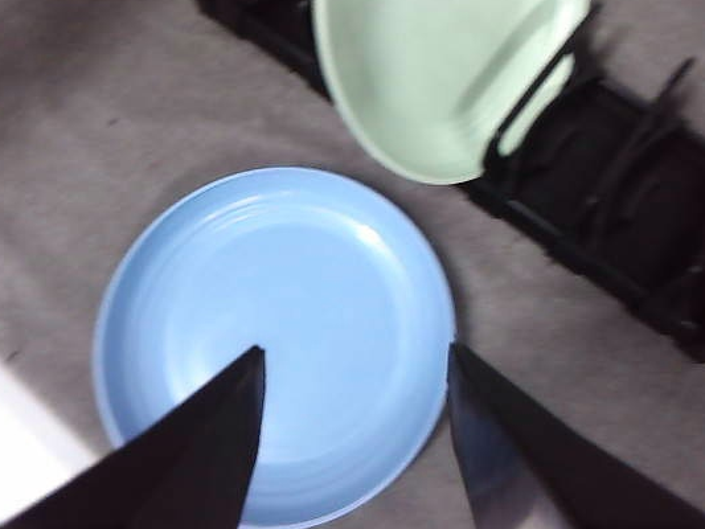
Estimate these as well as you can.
What distance along the pointing axis separates the jaws from the black slotted rack at pixel (634, 199)? Answer: 241 mm
How far across, left or right, is the black slotted rack at pixel (634, 199) from the jaws? Answer: 171 mm to the right
